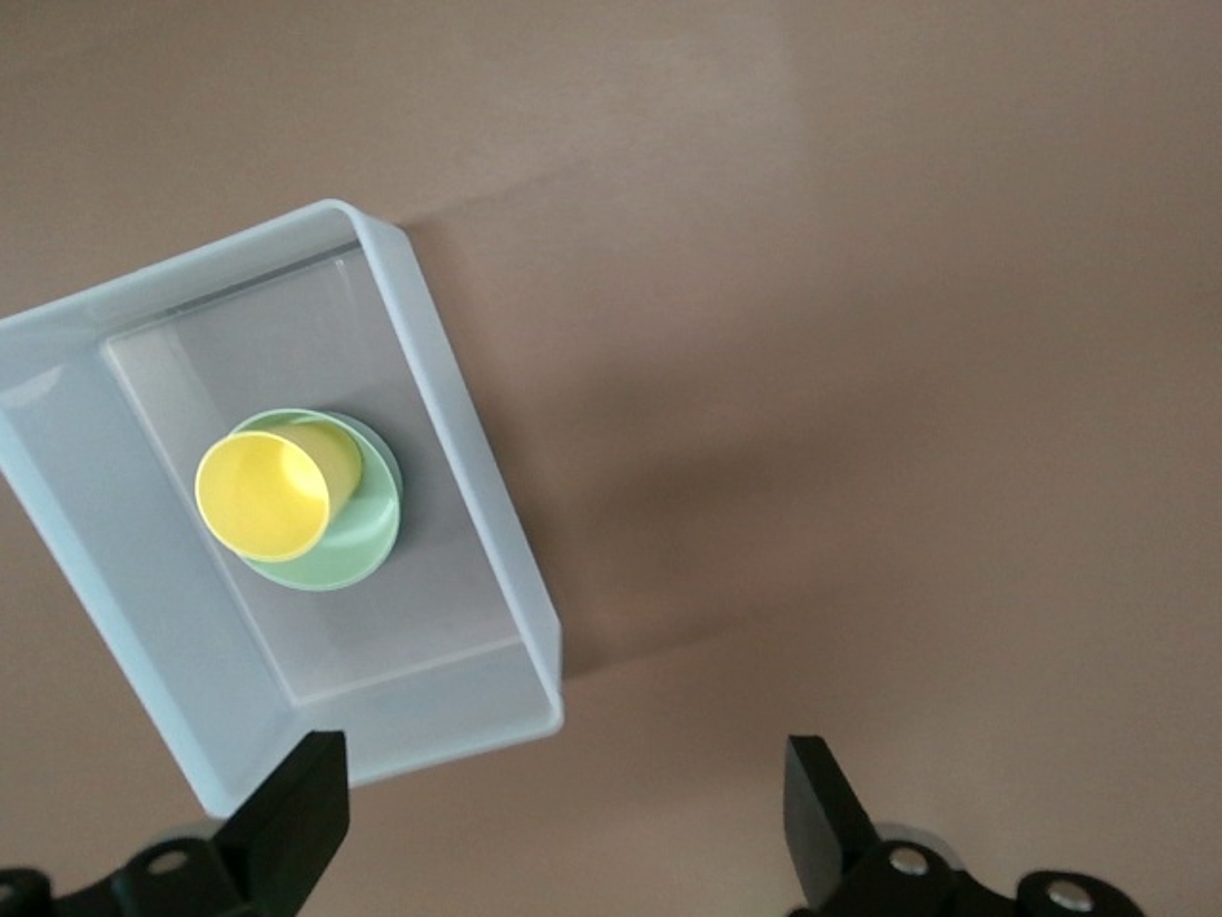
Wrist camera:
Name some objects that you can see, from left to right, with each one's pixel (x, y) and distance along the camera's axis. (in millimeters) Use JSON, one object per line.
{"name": "light blue plastic bin", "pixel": [111, 394], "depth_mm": 485}
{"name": "yellow cup", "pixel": [273, 493], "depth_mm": 439}
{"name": "light green bowl", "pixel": [356, 543], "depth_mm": 482}

